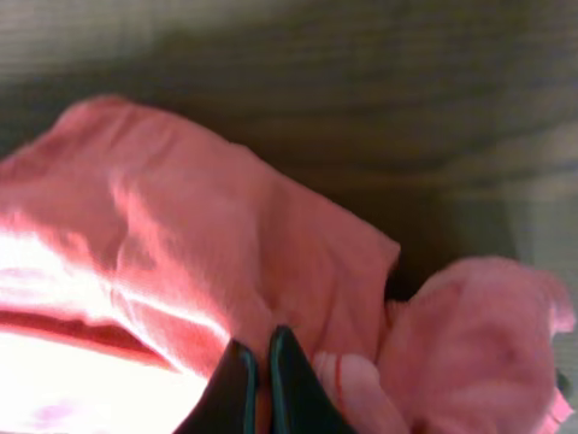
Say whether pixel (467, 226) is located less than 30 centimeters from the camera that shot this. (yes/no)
Yes.
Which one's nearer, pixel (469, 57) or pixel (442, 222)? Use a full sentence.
Depth-wise, of pixel (469, 57) and pixel (442, 222), the nearer is pixel (469, 57).
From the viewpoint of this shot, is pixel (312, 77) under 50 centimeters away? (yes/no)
Yes.
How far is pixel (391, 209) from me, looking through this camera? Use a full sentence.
In camera coordinates, pixel (391, 209) has a depth of 24.1 centimeters.
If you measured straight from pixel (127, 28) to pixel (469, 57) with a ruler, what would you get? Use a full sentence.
The estimated distance from pixel (469, 57) to pixel (127, 28) is 19.7 centimeters.
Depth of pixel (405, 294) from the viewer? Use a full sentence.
From where the picture was taken, pixel (405, 294) is about 25.9 centimeters away.
